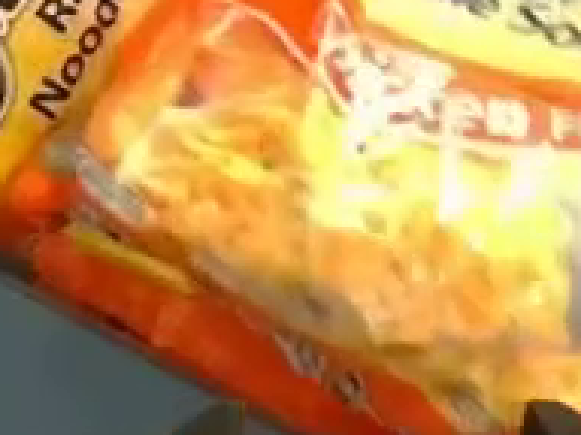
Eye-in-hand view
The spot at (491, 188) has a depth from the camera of 15.1 cm.
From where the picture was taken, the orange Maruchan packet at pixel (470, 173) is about 15.2 cm away.
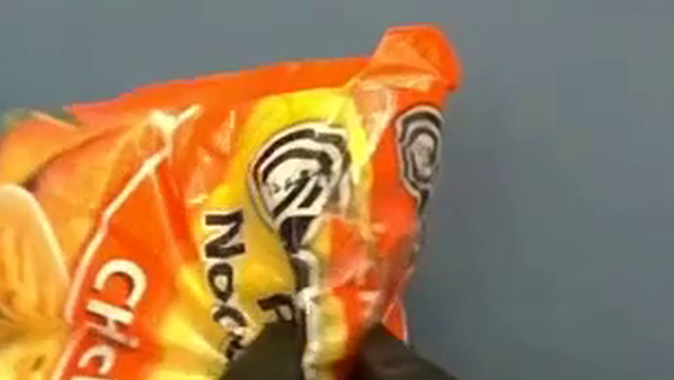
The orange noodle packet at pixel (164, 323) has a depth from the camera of 11.3 cm.
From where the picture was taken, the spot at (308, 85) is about 11.9 cm away.
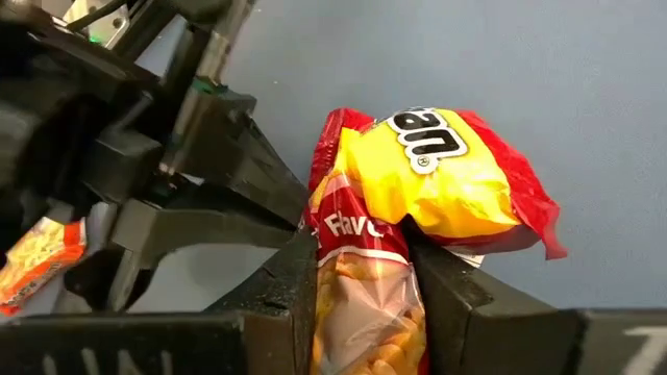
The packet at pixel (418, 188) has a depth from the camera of 8.3 cm.
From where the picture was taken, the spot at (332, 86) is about 17.9 cm away.
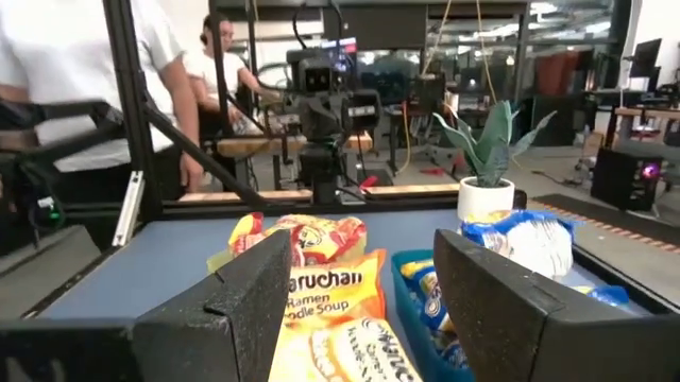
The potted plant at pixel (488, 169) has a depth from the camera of 61.7 cm.
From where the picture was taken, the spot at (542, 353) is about 6.0 cm away.
